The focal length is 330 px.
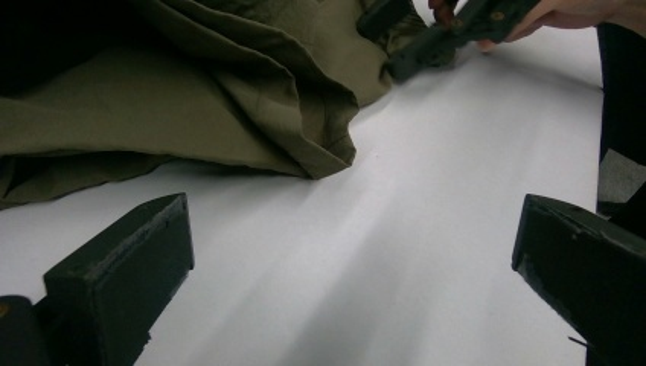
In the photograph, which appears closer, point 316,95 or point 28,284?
point 28,284

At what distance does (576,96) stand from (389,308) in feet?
0.938

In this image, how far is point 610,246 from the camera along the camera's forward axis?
0.064 metres

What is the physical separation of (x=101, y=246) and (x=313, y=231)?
0.103 m

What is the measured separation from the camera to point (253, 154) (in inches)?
6.12

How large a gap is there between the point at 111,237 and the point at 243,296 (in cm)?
7.8

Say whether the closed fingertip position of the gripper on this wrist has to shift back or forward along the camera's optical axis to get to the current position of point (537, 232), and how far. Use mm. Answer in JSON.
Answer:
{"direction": "back", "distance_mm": 31}

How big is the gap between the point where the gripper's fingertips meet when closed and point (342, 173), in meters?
0.067

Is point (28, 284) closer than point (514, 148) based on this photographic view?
Yes

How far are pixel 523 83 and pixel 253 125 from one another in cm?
25.2

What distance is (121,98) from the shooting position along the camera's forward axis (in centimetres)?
15.0

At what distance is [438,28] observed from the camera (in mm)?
205

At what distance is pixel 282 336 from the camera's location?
12.5 cm

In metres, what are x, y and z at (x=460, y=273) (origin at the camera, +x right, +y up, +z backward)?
(0.068, -0.044, -0.159)

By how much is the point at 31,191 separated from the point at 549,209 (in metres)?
0.181

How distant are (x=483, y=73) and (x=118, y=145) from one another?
0.907 feet

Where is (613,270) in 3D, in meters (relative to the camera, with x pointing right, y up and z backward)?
(0.057, -0.017, -0.064)

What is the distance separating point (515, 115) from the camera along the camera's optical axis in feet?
0.831

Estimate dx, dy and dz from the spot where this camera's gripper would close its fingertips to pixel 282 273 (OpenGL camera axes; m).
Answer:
(-0.027, -0.032, -0.026)

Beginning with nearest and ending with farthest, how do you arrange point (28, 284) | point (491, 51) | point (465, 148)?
point (28, 284) < point (465, 148) < point (491, 51)

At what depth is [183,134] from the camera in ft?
0.487

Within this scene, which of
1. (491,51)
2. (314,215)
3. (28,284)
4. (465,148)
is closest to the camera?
(28,284)

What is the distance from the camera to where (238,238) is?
0.143 meters

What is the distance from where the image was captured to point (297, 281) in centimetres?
13.8

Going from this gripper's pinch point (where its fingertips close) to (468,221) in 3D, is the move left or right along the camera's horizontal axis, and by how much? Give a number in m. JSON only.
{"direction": "right", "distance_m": 0.069}

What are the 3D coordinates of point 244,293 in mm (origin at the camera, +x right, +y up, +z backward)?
(-30, -44, -131)

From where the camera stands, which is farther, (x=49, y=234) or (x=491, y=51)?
(x=491, y=51)
